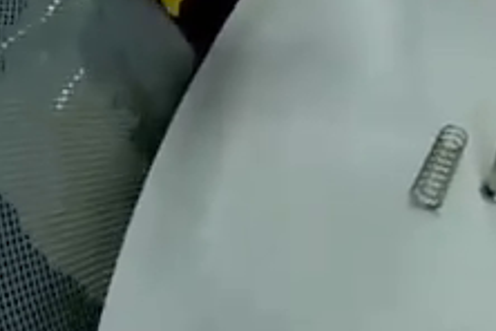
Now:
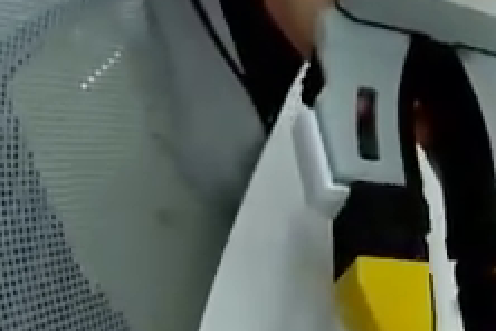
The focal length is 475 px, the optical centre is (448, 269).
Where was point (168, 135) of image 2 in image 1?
[83, 65]
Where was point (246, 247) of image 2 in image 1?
[172, 168]
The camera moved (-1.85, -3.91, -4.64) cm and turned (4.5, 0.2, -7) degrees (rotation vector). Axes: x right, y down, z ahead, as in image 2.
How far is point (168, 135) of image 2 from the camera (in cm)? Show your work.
Same point in image 1: (83, 65)
Lens distortion: too large to triangulate
Estimated depth ≈ 23.4 cm
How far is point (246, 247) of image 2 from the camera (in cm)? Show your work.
Same point in image 1: (172, 168)
Lens distortion: too large to triangulate
Estimated depth ≈ 26.2 cm
